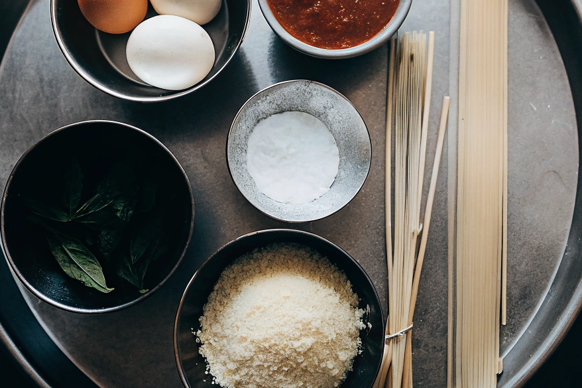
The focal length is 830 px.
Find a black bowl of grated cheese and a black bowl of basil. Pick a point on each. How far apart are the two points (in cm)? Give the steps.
Black bowl of grated cheese: at (279, 337), depth ≈ 44.3 cm
Black bowl of basil: at (97, 215), depth ≈ 44.9 cm
Offset across the image ≈ 11.8 cm
Depth offset = 44.9 - 44.3 = 0.6 cm
Distance = √(offset across the image² + depth offset²) = √(11.8² + 0.6²) = 11.8 cm
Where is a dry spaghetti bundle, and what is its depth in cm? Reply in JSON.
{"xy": [478, 166], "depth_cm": 47.9}
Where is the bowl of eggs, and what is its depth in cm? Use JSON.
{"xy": [150, 2], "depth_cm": 47.5}
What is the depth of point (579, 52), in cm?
48.2
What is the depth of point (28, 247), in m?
0.452
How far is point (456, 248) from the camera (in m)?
0.478
